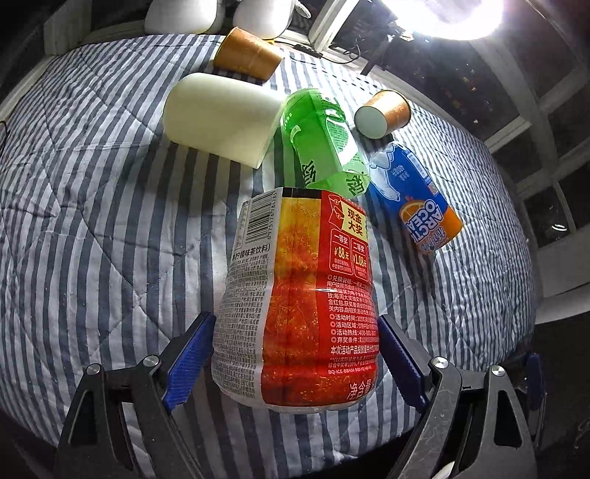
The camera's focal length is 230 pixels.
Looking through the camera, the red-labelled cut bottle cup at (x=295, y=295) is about 8.6cm away.
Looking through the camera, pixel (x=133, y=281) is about 13.4cm away.
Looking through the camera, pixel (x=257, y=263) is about 9.6cm away.
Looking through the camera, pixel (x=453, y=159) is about 43.0cm away.
